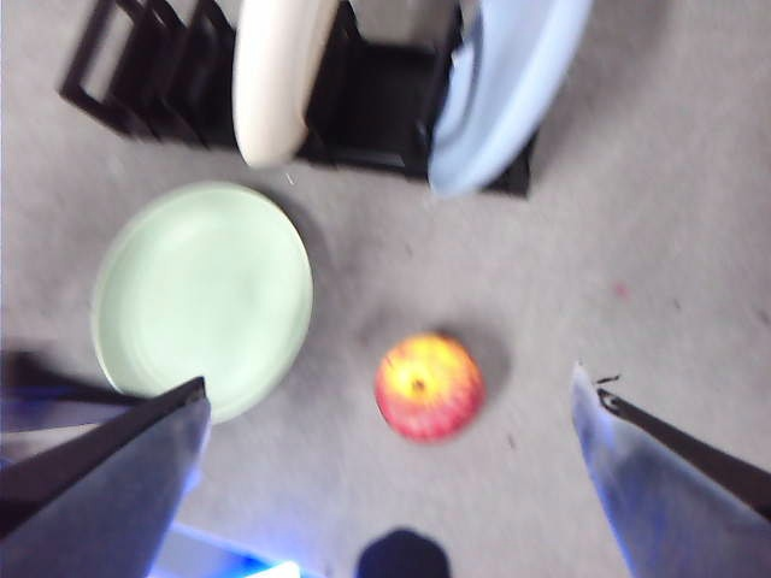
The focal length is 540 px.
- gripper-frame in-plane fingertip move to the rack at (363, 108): left by 2.6 cm and up by 4.7 cm
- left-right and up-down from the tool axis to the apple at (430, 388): right by 2.3 cm and down by 11.2 cm
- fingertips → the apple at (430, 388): 21.5 cm
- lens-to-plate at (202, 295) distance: 47.0 cm
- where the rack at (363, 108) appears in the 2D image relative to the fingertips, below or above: above
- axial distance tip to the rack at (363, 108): 37.0 cm
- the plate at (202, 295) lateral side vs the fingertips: left
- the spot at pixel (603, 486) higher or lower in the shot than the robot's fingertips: lower
